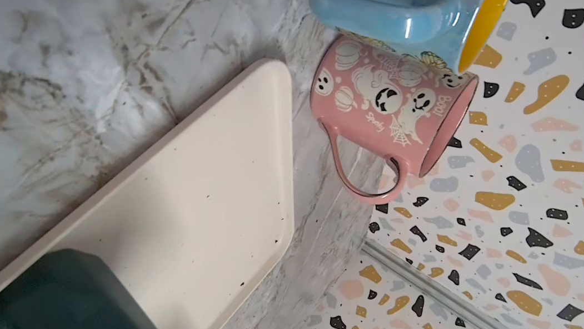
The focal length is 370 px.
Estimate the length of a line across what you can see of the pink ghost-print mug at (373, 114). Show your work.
Real size ≈ 13.9 cm
Opposite edges: (313, 84), (444, 150)
Size in the image = √((444 - 313)² + (150 - 84)²) = 147 px
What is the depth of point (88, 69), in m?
0.18
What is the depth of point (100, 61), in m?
0.18
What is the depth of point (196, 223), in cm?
31.4
